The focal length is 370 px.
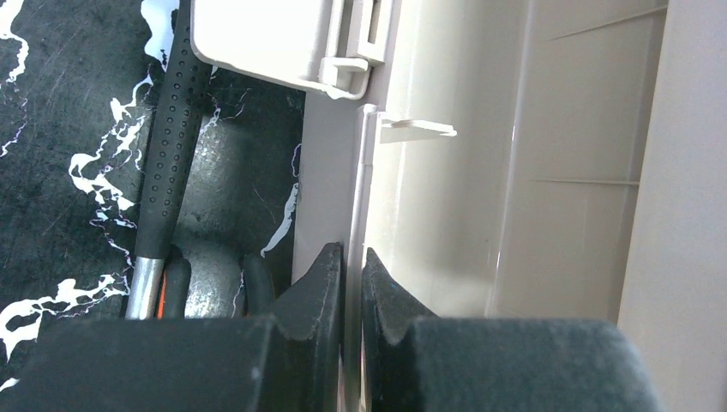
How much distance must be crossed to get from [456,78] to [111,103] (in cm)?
21.9

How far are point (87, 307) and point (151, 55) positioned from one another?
0.399 ft

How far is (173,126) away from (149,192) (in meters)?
0.033

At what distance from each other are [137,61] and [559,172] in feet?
0.840

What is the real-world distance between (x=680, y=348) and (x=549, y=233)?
107mm

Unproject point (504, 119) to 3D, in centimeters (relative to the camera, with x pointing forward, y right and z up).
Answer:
(28.7, 11.5, 7.0)

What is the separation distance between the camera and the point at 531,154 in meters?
0.273

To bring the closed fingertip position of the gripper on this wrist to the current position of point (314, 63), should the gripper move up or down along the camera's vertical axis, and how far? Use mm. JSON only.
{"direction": "up", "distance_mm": 66}

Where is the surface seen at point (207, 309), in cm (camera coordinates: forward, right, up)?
(20.0, -8.1, -5.4)

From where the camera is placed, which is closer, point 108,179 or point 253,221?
point 108,179

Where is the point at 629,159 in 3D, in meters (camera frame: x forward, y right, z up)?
(0.208, 0.155, 0.029)

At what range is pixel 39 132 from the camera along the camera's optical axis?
15.4 cm

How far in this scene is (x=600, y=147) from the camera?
224 millimetres

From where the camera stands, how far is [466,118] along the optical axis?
0.928 ft

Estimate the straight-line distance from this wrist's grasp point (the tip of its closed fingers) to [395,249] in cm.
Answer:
11.6

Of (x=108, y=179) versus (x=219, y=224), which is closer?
(x=108, y=179)

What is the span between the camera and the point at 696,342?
15.2 cm

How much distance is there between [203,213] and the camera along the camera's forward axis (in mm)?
193

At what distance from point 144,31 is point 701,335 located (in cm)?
27.5

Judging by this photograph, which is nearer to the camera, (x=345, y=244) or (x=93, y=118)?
(x=345, y=244)

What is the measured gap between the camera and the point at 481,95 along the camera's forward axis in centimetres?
28.5

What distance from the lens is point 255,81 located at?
7.84 inches

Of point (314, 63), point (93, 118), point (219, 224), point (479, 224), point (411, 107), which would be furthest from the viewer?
point (479, 224)

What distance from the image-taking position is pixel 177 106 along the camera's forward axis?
0.559 ft

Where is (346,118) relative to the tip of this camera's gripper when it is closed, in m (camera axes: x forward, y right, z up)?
(-0.009, -0.001, 0.052)

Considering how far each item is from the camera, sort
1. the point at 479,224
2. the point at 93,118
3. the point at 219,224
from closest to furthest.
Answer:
the point at 93,118 → the point at 219,224 → the point at 479,224

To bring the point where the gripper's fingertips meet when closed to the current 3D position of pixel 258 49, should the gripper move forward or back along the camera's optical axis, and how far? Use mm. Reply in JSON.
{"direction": "back", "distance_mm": 37}
